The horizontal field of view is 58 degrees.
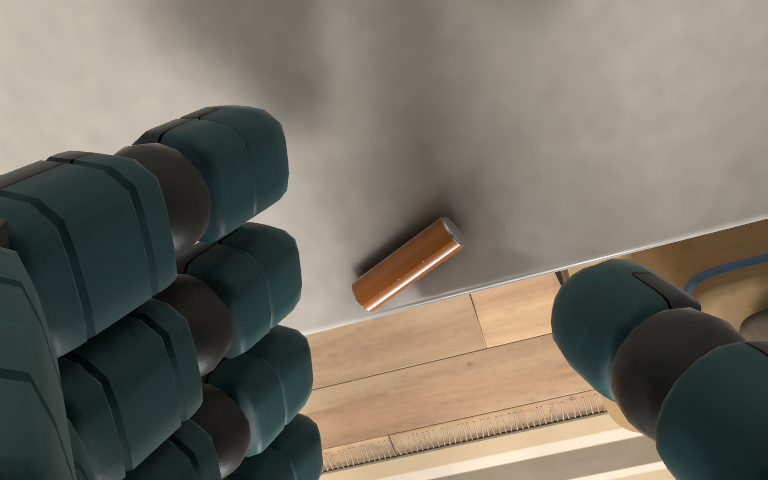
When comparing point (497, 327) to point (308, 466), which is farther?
point (497, 327)

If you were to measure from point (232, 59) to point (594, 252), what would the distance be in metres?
0.161

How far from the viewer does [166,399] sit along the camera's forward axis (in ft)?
0.418

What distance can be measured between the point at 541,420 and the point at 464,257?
111.3 centimetres

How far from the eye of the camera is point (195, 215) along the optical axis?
0.129 metres

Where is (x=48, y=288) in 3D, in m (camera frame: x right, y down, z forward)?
(-0.049, 0.007, 0.101)

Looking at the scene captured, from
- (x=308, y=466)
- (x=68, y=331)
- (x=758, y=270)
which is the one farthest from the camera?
(x=758, y=270)

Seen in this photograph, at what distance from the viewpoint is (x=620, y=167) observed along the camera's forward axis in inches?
10.55

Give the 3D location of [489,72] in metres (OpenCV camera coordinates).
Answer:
(0.039, -0.061, 0.255)

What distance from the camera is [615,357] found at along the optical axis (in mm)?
147

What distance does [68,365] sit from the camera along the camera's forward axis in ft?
0.373

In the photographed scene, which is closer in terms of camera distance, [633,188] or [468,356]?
[633,188]

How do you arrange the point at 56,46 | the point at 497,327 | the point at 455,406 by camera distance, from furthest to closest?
the point at 455,406 → the point at 497,327 → the point at 56,46

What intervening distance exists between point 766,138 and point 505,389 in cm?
108.0

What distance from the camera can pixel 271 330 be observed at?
0.573ft

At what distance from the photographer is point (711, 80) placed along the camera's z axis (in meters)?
0.252

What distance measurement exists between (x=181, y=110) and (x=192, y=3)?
0.132 feet

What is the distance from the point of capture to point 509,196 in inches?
10.85

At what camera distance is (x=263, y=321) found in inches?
6.07

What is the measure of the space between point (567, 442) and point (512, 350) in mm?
233

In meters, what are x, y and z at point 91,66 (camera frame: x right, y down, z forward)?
(-0.110, -0.065, 0.262)

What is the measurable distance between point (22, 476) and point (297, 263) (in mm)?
110

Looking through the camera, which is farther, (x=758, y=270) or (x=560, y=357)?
(x=560, y=357)
